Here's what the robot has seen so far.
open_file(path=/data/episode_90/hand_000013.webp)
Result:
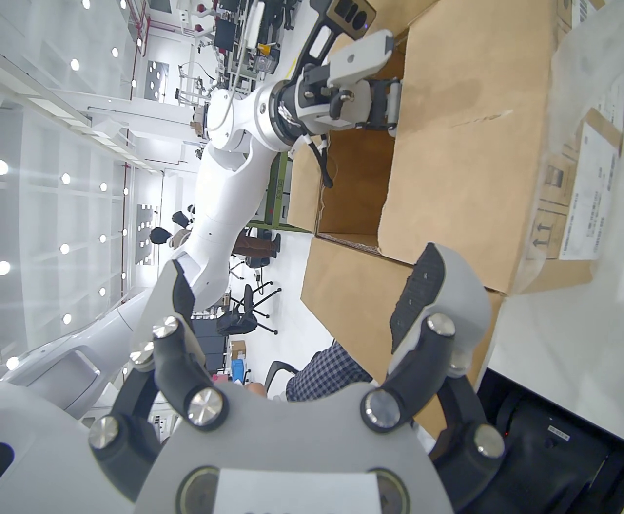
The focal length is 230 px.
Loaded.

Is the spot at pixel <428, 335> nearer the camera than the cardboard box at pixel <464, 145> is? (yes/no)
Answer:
Yes.
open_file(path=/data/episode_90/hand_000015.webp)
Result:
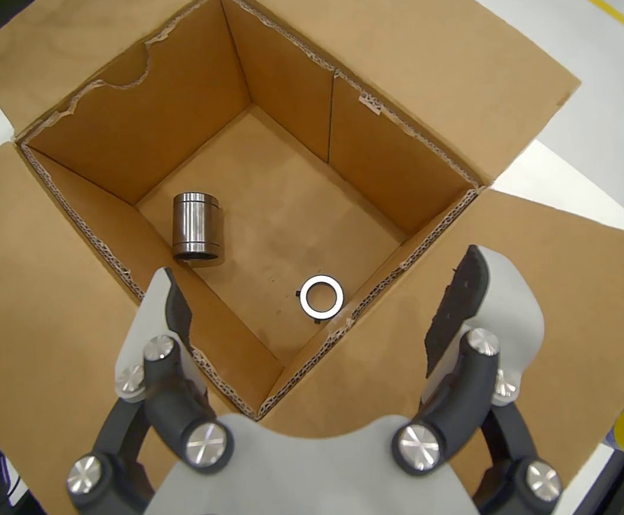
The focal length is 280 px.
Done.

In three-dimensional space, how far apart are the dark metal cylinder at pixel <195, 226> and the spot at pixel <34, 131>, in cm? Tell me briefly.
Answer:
Approximately 15.6 cm.
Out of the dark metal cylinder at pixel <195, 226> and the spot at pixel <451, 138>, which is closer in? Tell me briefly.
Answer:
Looks like the spot at pixel <451, 138>.
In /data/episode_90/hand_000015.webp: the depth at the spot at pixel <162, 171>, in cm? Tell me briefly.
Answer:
Roughly 36.7 cm from the viewpoint.
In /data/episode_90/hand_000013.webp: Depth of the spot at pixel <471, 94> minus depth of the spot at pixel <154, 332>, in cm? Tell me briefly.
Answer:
The spot at pixel <471, 94> is farther by 8.1 cm.
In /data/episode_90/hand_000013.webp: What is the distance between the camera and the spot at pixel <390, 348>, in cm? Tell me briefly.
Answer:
I'd say 22.2 cm.
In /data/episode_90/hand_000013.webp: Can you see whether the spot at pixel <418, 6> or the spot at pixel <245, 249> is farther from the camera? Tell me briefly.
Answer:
Looks like the spot at pixel <245, 249>.
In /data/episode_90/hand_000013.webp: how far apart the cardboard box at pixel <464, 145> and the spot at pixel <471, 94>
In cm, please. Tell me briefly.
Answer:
About 3.7 cm.
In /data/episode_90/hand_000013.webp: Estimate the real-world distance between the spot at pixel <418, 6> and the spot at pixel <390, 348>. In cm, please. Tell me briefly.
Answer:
Just about 32.6 cm.
